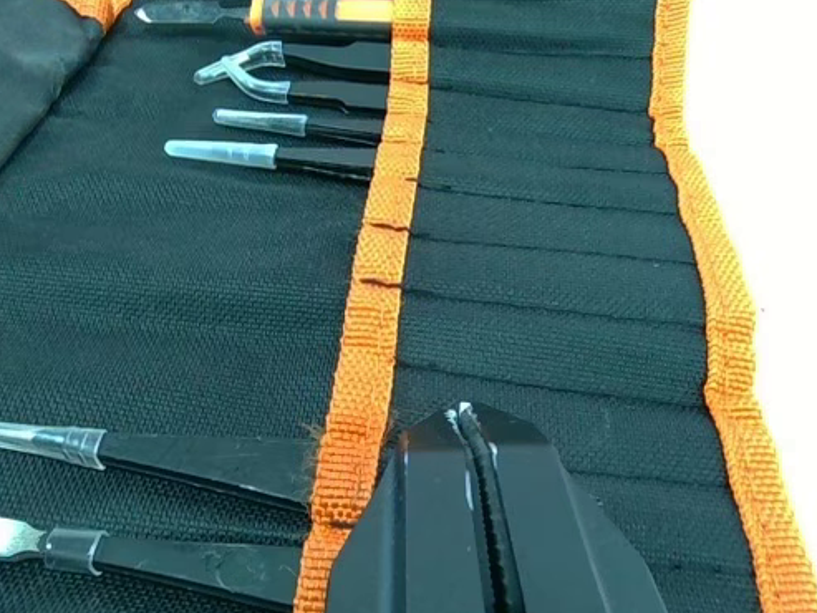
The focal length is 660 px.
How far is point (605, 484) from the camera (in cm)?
10.3
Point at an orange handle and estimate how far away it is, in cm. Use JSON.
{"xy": [307, 17], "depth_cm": 17.4}
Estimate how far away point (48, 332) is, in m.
0.121
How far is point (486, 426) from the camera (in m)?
0.086
